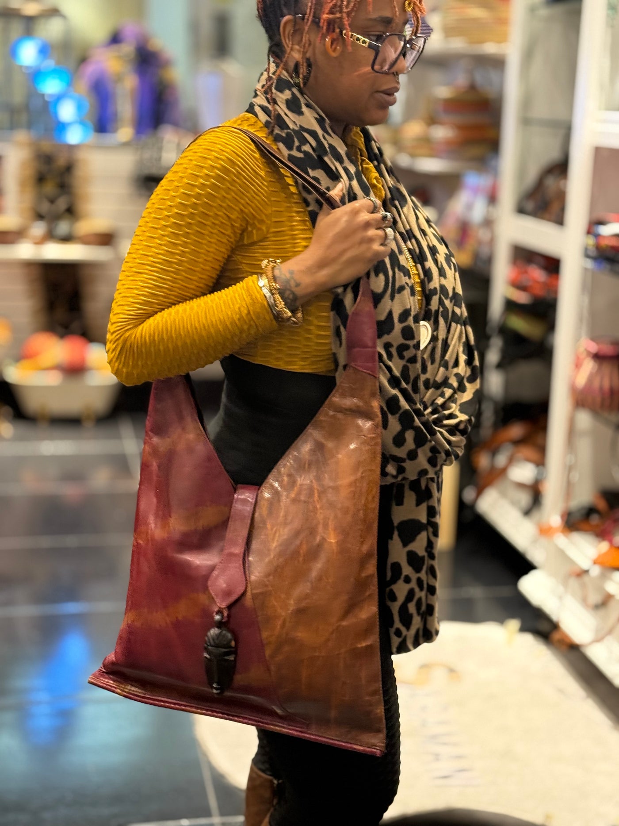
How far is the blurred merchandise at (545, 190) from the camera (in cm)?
314.6
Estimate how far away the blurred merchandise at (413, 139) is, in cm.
418.0
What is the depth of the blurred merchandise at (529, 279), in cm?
321.3
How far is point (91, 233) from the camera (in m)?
5.121
